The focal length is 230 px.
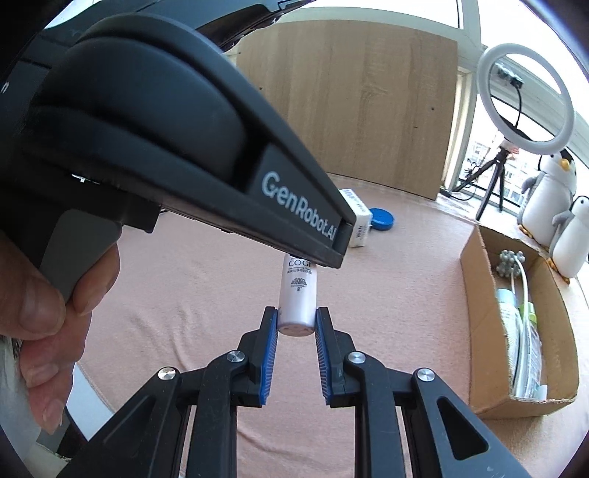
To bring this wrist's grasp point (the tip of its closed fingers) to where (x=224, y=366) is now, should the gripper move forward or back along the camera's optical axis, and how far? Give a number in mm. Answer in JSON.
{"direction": "back", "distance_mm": 62}

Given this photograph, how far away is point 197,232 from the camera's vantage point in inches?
13.48

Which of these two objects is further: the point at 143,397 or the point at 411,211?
the point at 411,211

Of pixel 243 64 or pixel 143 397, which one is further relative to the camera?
pixel 243 64

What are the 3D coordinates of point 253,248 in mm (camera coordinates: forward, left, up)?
(312, 58, 9)

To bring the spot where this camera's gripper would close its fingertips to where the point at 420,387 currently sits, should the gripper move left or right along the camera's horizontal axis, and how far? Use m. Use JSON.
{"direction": "right", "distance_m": 0.038}

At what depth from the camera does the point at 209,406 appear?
4.9 centimetres

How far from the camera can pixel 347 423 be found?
0.489 ft

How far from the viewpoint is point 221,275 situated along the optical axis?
10.79 inches

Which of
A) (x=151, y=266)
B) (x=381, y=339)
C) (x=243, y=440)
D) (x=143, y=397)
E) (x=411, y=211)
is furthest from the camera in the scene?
(x=411, y=211)

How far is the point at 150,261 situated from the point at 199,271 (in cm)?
9.4

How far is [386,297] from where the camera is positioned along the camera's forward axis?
0.249 metres

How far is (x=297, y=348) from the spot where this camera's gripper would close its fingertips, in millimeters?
93

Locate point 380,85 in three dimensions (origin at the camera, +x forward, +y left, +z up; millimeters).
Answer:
(345, -174, 348)

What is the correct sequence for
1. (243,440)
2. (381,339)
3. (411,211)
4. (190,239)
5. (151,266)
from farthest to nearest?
(411,211), (190,239), (151,266), (381,339), (243,440)

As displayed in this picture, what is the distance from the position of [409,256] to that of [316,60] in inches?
17.81

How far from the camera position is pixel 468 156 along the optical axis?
1.338 ft

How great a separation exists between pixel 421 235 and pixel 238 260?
0.957ft

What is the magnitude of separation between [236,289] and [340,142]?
380mm

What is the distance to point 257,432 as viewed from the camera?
5.63 inches

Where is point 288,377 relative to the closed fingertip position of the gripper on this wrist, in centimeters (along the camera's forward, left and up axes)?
(5.4, 0.8, -7.3)

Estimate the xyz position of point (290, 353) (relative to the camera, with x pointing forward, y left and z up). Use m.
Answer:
(0.201, 0.005, -0.093)

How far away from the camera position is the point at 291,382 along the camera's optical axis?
0.180 meters

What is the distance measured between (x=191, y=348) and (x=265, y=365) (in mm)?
169

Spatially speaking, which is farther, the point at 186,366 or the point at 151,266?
the point at 151,266

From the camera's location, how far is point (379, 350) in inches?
7.88

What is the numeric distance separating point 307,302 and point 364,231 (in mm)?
220
